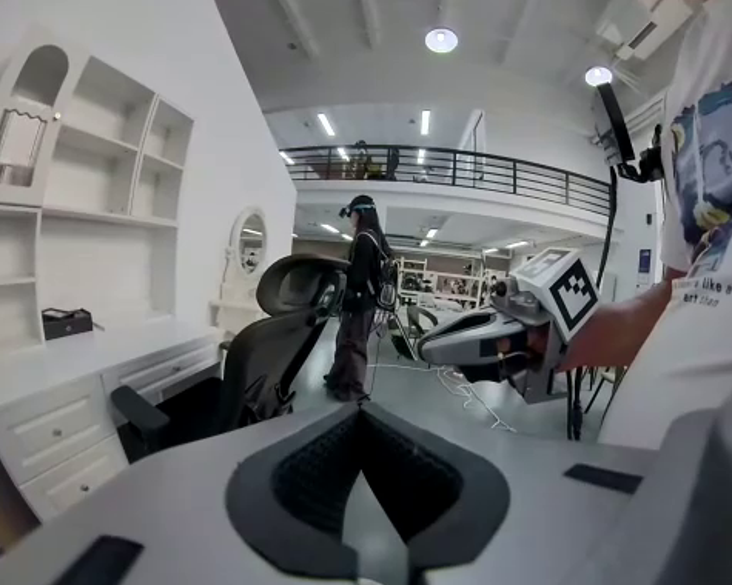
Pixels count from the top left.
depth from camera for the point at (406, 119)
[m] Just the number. 5.28
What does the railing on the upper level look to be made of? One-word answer Metal
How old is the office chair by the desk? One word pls Unknown
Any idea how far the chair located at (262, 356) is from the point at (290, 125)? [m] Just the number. 7.04
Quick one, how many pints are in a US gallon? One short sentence There are 8 US pints in a US gallon.
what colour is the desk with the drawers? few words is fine It's white
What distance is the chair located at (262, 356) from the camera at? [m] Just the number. 0.52
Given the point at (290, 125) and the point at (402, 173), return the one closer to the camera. point at (402, 173)
